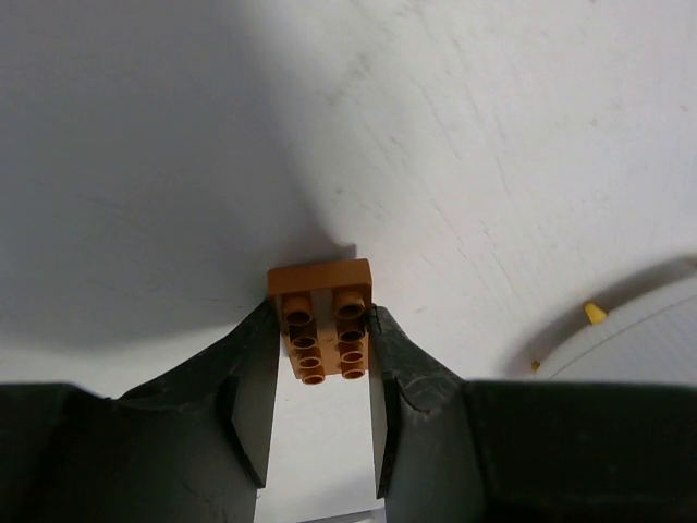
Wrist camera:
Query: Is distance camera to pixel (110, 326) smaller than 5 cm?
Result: No.
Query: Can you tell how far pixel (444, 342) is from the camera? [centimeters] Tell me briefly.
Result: The z-distance from the camera to pixel (444, 342) is 23.0 cm.
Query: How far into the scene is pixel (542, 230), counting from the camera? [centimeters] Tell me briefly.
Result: The depth of pixel (542, 230) is 17.1 cm.
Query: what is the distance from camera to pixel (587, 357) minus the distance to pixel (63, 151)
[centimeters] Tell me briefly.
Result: The front-to-back separation from pixel (63, 151) back to pixel (587, 357) is 16.2 cm.
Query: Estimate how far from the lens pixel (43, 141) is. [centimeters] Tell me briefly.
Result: Pixel (43, 141) sits 8.1 cm from the camera.
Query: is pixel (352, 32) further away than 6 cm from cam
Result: Yes.
